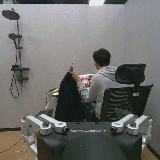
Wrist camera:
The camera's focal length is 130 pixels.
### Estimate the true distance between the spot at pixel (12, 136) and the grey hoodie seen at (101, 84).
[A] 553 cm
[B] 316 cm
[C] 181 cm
C

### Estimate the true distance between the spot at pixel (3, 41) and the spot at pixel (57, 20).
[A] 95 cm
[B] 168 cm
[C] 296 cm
A

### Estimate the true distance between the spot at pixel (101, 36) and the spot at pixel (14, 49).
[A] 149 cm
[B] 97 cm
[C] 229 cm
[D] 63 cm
A

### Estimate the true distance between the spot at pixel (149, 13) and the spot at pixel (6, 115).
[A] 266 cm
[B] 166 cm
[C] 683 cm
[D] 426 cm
A

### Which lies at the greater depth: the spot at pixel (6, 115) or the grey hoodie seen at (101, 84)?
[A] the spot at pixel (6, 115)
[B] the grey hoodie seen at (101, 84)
A

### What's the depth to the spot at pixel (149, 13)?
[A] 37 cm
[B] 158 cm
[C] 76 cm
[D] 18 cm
B

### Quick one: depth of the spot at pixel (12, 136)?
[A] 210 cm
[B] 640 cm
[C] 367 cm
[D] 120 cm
A

